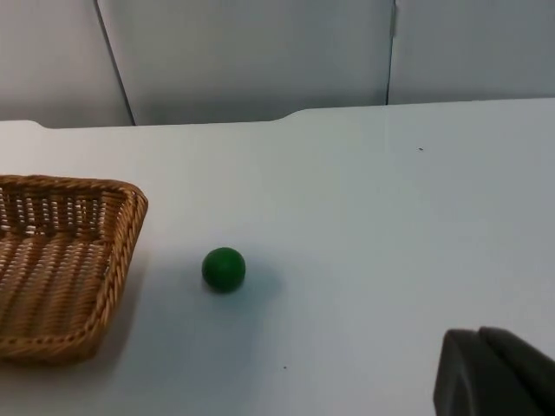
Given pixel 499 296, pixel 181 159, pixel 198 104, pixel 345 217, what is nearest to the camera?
pixel 499 296

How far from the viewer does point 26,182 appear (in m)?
0.552

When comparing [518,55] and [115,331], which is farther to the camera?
[518,55]

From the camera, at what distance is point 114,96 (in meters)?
0.851

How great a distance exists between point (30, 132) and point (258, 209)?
41.2cm

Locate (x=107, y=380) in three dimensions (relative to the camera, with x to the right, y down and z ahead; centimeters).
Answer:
(-15.1, 14.1, 47.7)

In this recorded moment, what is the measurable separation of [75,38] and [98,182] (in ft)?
1.125

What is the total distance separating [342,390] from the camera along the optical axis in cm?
45.0

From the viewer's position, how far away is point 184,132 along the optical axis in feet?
2.551

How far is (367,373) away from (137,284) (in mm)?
255

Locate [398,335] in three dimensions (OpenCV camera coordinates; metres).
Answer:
(0.112, 0.104, 0.486)

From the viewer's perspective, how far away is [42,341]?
1.431ft

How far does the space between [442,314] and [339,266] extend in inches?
4.45

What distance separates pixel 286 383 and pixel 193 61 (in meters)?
0.532

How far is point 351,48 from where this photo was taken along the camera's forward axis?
778 millimetres

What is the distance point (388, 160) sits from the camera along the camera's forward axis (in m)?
0.686

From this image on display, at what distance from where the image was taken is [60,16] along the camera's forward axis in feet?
2.500

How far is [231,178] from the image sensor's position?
68.7cm

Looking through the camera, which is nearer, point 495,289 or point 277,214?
point 495,289

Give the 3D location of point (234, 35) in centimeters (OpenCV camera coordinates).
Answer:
(-6.1, -27.3, 77.1)

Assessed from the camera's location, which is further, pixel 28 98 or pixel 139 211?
pixel 28 98

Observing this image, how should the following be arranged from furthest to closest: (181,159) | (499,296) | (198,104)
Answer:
1. (198,104)
2. (181,159)
3. (499,296)

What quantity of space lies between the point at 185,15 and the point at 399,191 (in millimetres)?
395
